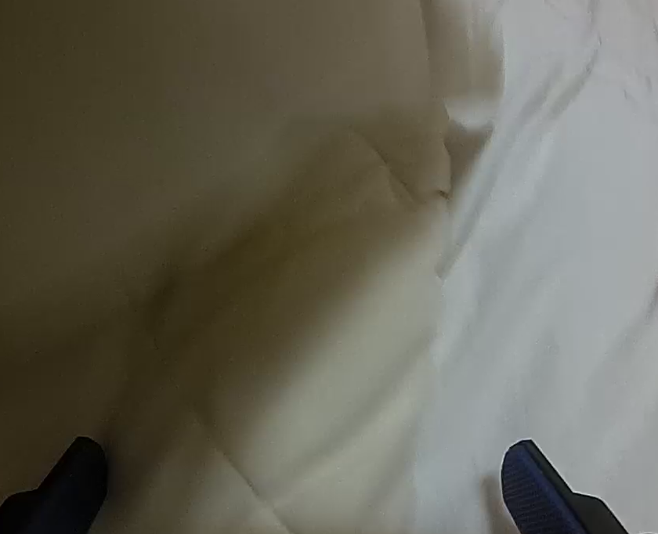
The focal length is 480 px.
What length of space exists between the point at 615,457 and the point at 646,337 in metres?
0.062

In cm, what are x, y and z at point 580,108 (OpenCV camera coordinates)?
(19.1, -12.3, 31.6)

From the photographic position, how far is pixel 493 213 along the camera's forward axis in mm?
239

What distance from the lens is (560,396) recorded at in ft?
0.559

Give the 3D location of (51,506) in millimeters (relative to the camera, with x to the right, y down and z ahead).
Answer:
(-57, 48, 78)

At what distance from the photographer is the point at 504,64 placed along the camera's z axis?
367mm

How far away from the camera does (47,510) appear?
0.076 m

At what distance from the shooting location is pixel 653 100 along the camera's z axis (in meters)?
0.318

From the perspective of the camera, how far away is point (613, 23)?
17.06 inches

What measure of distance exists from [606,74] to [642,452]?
34.3 centimetres

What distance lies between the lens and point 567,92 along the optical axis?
1.097 ft

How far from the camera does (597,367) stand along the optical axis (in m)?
0.180

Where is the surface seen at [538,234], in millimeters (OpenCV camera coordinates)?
(108, -18, 233)

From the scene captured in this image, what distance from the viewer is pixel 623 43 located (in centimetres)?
40.2
